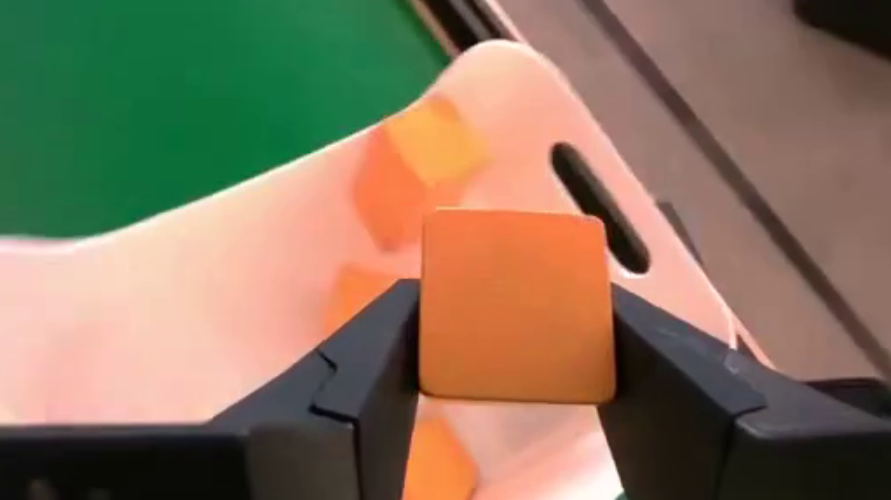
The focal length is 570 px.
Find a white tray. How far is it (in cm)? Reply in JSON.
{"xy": [114, 321], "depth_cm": 17.7}
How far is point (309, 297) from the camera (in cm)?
22.7
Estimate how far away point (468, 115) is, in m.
0.209
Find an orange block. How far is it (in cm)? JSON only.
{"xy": [515, 307], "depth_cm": 8.9}
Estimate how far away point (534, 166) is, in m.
0.225
